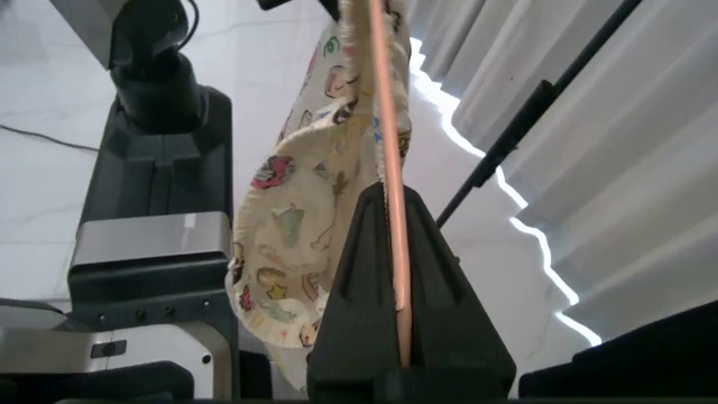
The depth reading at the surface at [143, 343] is 32 centimeters.
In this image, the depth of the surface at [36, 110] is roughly 114 centimeters.
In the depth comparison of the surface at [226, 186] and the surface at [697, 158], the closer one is the surface at [226, 186].
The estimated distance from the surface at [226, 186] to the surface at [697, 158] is 108 centimeters.
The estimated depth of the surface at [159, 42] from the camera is 36 centimeters.
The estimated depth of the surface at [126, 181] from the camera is 40 centimeters.
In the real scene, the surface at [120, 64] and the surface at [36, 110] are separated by 111 centimeters, point to point.
